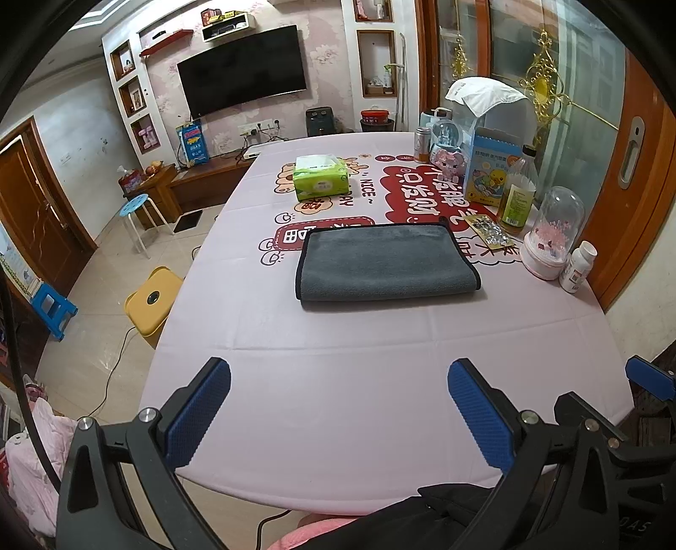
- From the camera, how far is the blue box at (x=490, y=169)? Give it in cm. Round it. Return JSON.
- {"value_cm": 49}
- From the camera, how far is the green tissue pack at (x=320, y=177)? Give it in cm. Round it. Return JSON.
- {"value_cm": 59}
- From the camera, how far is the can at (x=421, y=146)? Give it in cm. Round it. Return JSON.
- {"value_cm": 69}
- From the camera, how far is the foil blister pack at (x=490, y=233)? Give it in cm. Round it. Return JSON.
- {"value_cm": 48}
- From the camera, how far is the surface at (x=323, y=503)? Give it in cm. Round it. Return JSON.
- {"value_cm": 23}
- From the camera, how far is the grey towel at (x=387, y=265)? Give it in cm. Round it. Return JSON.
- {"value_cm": 44}
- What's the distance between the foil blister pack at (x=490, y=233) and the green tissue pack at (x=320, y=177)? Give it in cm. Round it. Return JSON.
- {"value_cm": 41}
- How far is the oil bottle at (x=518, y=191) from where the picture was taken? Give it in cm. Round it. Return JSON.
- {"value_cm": 41}
